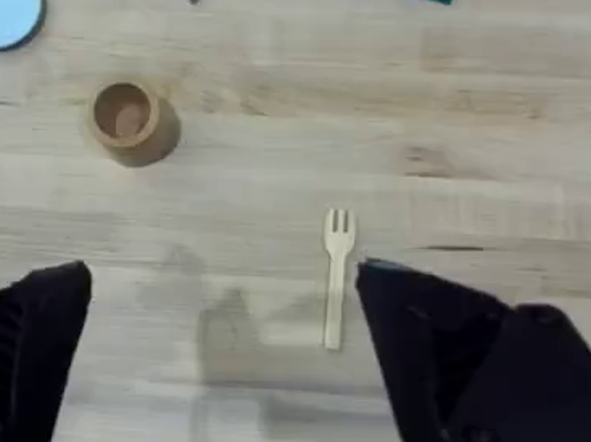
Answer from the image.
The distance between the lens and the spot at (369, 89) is 51.3cm.
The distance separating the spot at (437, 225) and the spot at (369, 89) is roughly 12.8cm.
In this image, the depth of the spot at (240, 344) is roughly 46.8cm.
